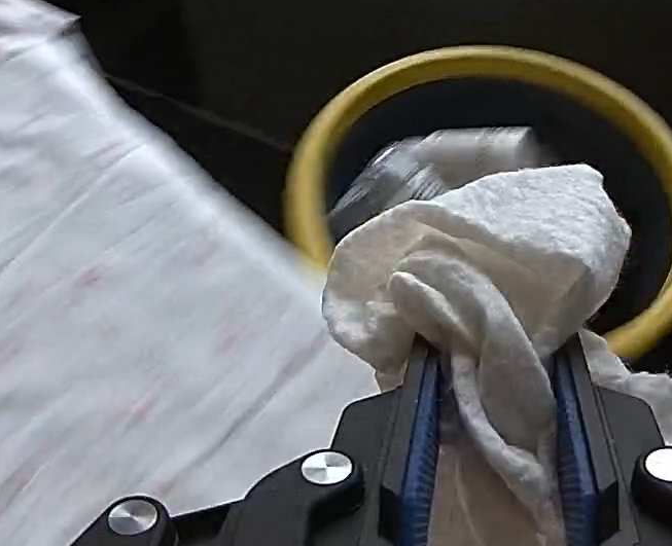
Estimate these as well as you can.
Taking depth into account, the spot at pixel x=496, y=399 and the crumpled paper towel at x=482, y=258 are 29 millimeters apart.
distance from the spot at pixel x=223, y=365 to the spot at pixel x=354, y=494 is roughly 170 millimeters
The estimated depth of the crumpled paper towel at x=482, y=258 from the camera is 125 millimeters.
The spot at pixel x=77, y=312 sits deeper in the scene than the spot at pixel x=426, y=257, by 129 millimeters.
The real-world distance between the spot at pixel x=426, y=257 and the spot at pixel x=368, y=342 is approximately 22 millimeters.
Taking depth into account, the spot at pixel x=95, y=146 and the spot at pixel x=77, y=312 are 94 millimeters apart.
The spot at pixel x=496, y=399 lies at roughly 112 millimeters from the camera.
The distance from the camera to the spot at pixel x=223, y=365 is 242 millimeters.
